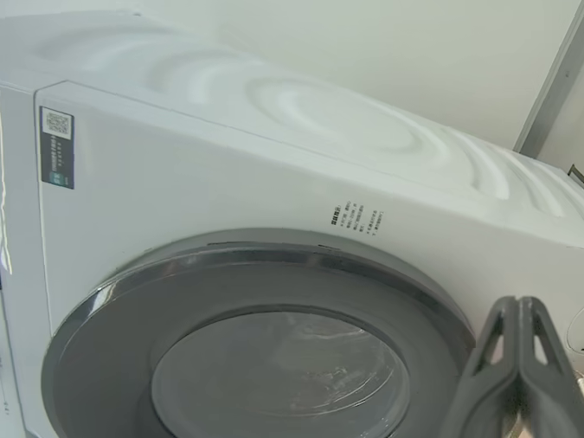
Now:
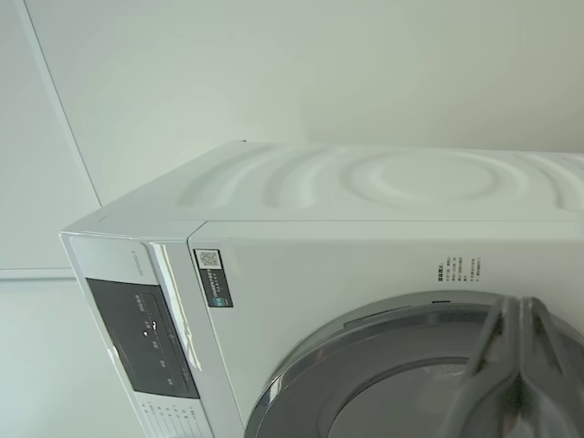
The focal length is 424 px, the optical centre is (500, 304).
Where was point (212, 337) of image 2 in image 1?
[36, 218]
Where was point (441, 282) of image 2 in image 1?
[334, 226]
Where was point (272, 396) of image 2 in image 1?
[95, 306]
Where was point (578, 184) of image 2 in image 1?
[497, 175]
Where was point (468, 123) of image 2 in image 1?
[402, 84]
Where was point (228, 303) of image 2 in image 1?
[68, 183]
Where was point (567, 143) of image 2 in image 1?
[493, 137]
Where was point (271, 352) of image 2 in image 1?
[108, 255]
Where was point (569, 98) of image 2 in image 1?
[508, 95]
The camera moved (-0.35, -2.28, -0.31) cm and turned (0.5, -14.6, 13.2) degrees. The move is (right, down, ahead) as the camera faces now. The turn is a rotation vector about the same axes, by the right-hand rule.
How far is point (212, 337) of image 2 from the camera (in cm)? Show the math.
Match in image 1: (36, 218)
Lens distortion: too large to triangulate
Estimated depth: about 43.0 cm
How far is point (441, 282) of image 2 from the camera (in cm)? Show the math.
Match in image 1: (334, 226)
Lens distortion: small
With the camera's turn undone = (334, 226) rotated by (-0.5, 14.6, -13.2) degrees = (437, 260)
Parallax in y = 260 - 282 = -22 px
Pixels from centre = 260 - 304 = -44 px
Depth = (focal length * move down - pixels from centre * move ahead) / parallax = (424 * (-2.28) - (-44) * (-0.31)) / (-22) = (-966.72 - 13.64) / (-22) = -980.36 / (-22) = 44.6 cm
